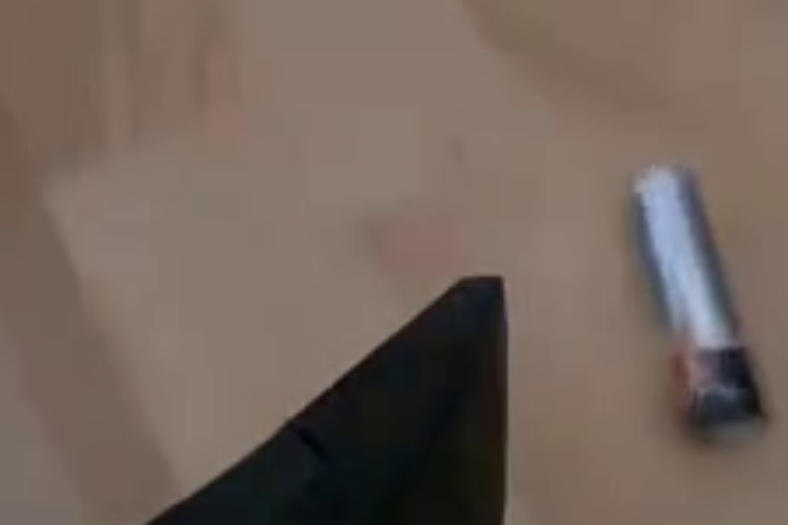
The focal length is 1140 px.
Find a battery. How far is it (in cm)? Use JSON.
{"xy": [695, 295], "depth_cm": 20.3}
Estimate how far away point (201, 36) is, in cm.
22.7
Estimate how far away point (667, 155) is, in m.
0.228
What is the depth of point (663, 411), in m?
0.200
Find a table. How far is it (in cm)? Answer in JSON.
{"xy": [113, 124], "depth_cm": 21.4}
